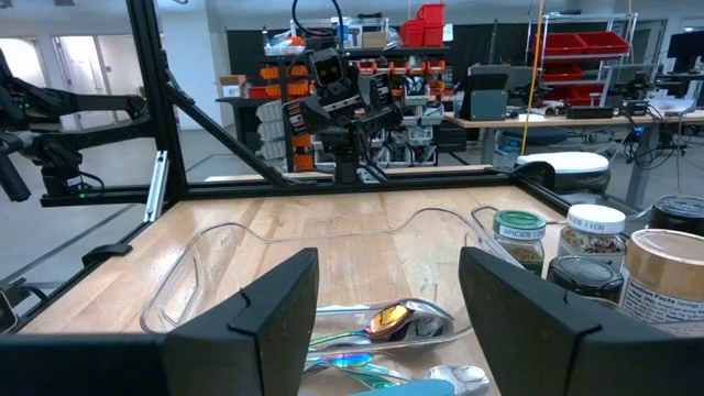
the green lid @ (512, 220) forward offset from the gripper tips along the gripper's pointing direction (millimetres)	253
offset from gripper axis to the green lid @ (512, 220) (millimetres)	right by 159 / down by 99
